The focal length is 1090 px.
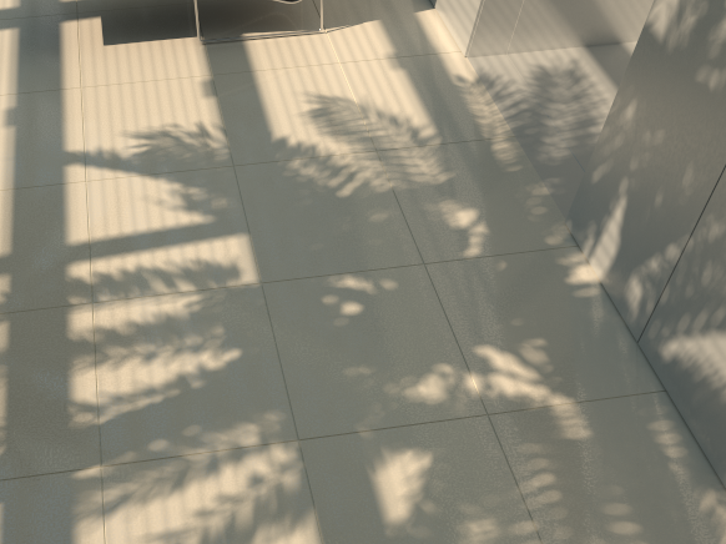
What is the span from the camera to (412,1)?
8145 millimetres

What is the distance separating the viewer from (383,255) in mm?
5616

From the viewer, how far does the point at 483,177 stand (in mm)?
6230

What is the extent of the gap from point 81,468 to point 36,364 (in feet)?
2.41

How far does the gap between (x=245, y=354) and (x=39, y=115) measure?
2660 mm

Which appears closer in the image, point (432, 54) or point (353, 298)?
point (353, 298)

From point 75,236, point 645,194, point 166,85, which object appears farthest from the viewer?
point 166,85

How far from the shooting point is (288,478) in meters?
4.32

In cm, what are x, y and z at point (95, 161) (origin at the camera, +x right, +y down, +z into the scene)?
(-152, -61, 636)

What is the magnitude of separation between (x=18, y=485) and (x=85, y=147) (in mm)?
2708

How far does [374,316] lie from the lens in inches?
205

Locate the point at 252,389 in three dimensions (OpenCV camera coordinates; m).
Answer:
(-0.49, 0.51, 4.76)

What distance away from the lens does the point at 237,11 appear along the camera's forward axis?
8.01 metres

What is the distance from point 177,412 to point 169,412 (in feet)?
0.13

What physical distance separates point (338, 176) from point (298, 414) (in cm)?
196

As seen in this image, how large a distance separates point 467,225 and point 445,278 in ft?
1.61

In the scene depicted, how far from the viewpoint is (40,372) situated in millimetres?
4851

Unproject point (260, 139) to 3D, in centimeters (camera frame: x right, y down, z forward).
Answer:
(-60, -75, 657)

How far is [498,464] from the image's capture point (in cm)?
440

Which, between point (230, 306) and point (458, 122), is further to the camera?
point (458, 122)

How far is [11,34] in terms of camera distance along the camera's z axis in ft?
25.3

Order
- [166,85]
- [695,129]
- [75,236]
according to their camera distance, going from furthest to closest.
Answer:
1. [166,85]
2. [75,236]
3. [695,129]

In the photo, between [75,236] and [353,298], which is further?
[75,236]
